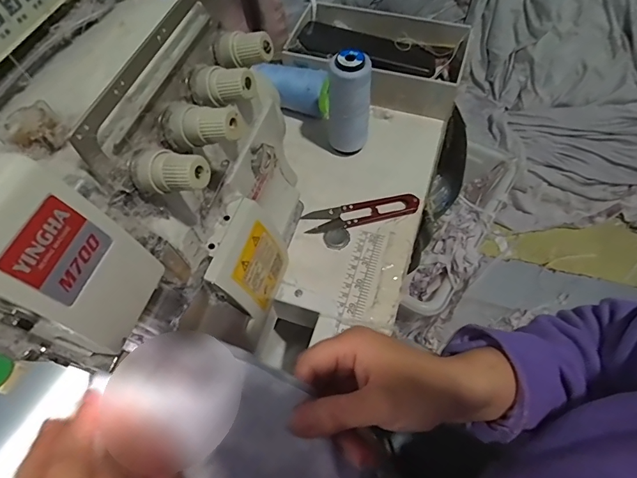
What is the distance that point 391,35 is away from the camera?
1.674 feet

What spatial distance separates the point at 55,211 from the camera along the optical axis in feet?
0.51

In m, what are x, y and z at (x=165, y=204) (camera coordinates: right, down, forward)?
(-0.085, -0.019, 0.229)

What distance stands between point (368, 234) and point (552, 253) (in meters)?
1.11

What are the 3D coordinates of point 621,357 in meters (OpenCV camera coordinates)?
(0.238, 0.093, 0.321)

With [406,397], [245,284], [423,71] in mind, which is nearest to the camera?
[406,397]

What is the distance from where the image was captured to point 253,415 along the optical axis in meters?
0.24

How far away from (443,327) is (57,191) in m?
1.10

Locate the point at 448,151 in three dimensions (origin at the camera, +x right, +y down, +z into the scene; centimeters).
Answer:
(18.2, -12.3, 57.6)

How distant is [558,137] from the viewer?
1.30 metres

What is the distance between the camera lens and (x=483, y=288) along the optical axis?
1220mm

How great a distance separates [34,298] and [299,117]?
0.39 meters

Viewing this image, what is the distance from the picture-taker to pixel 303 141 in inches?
18.79

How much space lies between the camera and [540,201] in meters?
1.32

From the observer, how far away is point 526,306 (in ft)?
3.89

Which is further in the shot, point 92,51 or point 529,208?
point 529,208

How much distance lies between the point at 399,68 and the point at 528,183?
1.02 m

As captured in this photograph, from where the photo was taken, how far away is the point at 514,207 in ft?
4.31

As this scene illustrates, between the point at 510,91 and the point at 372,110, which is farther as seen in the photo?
the point at 510,91

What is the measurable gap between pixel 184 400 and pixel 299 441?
0.07m

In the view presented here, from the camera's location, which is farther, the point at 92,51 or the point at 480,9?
the point at 480,9

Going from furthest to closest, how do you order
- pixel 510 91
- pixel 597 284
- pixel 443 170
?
pixel 510 91 > pixel 597 284 > pixel 443 170

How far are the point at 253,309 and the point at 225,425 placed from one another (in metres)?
0.10
